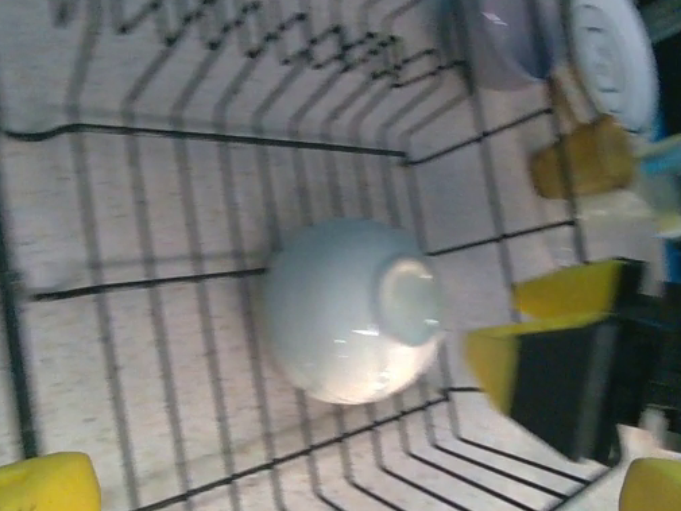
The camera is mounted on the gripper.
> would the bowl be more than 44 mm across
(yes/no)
Yes
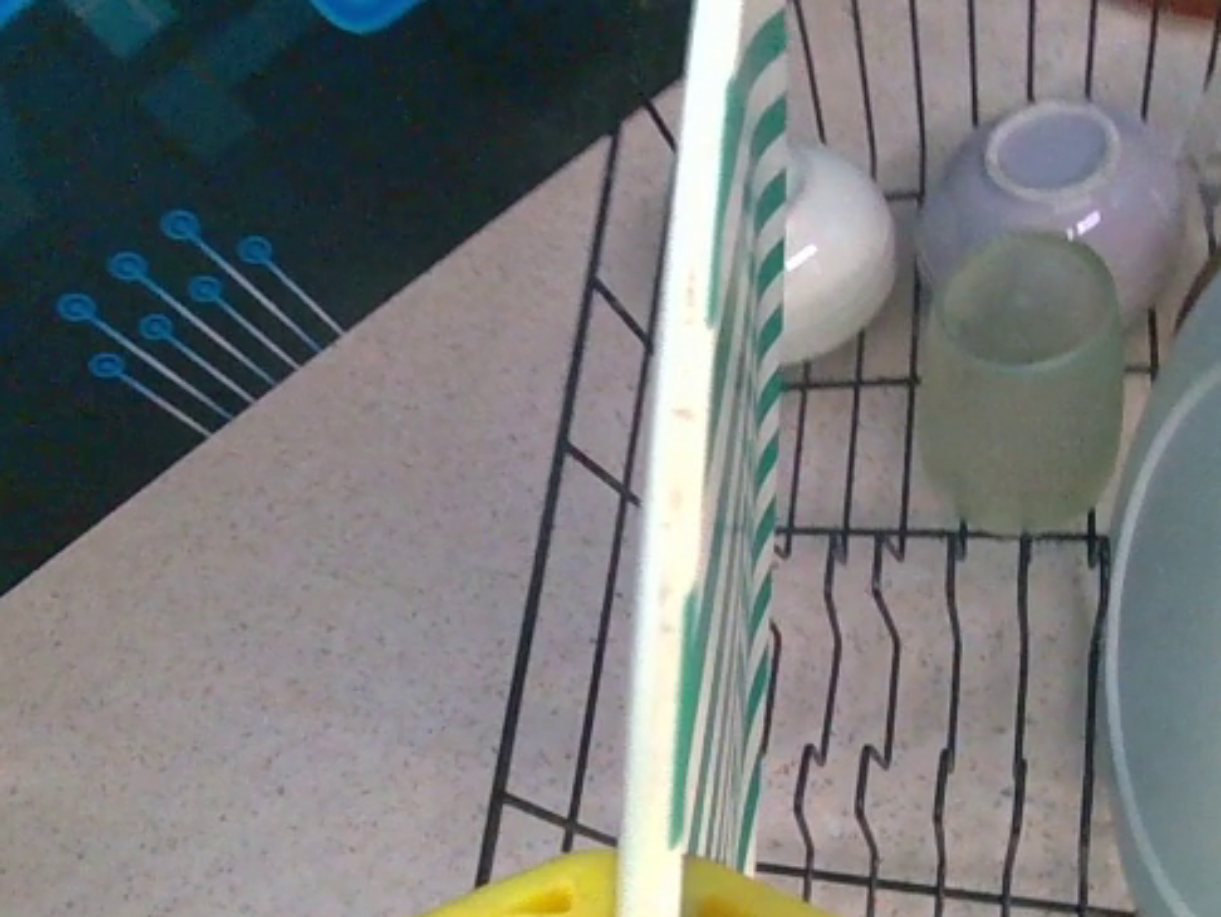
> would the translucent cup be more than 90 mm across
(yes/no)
No
